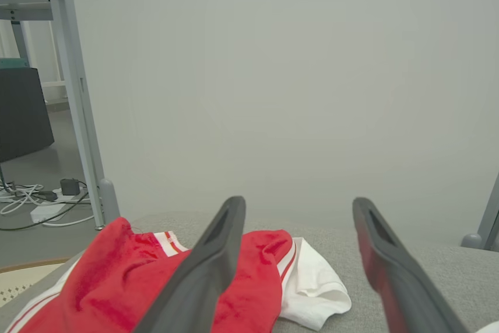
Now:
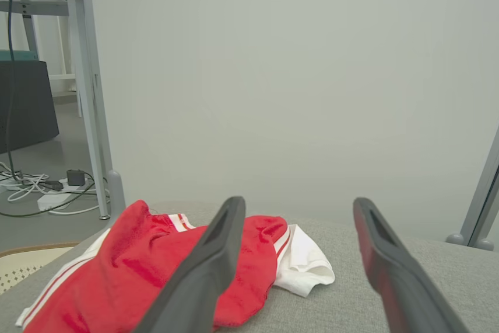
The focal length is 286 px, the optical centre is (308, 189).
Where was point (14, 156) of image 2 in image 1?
[4, 167]
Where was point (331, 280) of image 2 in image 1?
[348, 306]
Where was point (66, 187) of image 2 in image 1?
[60, 197]
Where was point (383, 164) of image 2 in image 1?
[392, 162]
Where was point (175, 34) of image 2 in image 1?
[163, 30]
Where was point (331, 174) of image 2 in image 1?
[337, 175]
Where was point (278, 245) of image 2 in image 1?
[282, 265]
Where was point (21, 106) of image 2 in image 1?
[12, 115]
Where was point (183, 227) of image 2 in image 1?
[172, 247]
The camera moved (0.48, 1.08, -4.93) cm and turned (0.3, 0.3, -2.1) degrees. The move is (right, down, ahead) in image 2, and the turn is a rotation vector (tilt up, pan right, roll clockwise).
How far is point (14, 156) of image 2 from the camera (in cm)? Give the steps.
Same point in image 1: (4, 167)
Lens distortion: too large to triangulate
Depth ≈ 140.9 cm
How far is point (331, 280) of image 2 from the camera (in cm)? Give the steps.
Same point in image 1: (348, 306)
Lens distortion: small
Without the rotation = (348, 306) rotated by (-0.3, -0.3, 2.1) degrees = (342, 309)
Disparity in y = 309 - 280 = 29 px
Pixels from centre = 309 - 189 = 120 px
Depth = (focal length · move down - pixels from centre · move ahead) / disparity = (286 · 1.08 - 120 · (-4.93)) / 29 = (308.88 - (-591.6)) / 29 = 900.48 / 29 = 31.1 cm
